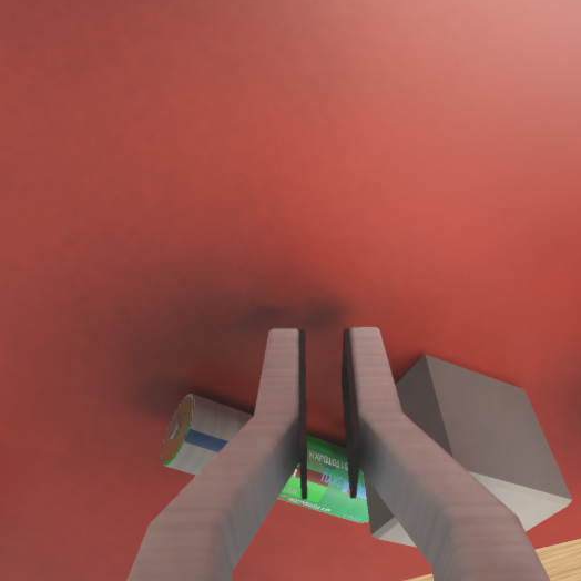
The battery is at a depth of 149mm.
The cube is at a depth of 133mm.
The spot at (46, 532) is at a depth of 211mm.
